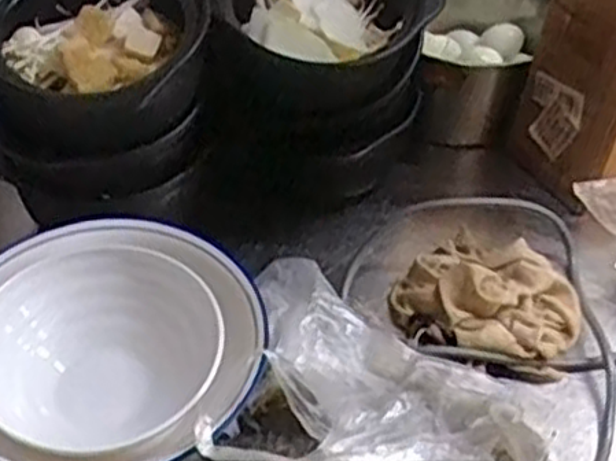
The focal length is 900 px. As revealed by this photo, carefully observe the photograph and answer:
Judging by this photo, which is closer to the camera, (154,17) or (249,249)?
(154,17)

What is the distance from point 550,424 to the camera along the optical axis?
0.67m

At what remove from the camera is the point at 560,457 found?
63.8 centimetres

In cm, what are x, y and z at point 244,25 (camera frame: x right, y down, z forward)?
(-5.0, -16.2, 70.4)

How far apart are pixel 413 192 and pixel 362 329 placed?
307 millimetres

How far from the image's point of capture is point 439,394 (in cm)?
57.6

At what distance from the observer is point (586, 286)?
764mm

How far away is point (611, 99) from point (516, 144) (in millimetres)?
116

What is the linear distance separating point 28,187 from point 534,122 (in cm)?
44.6

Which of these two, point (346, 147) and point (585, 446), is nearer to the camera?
point (585, 446)

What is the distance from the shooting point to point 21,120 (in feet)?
2.12

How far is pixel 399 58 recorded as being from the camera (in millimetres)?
704

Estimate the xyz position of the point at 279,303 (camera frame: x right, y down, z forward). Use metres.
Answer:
(-0.021, 0.052, 0.640)

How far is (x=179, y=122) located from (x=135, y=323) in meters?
0.15

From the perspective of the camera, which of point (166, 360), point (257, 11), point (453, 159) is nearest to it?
point (166, 360)

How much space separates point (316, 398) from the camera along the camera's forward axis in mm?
555

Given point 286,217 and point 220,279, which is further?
point 286,217

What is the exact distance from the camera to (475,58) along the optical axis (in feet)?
2.89

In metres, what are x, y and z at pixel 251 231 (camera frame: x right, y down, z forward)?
(-0.049, 0.001, 0.777)

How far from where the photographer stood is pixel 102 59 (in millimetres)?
648

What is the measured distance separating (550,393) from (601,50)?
0.879 ft

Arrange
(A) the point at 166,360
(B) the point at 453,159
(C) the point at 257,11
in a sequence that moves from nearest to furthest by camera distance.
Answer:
(A) the point at 166,360
(C) the point at 257,11
(B) the point at 453,159

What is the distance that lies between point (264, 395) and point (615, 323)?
311 mm
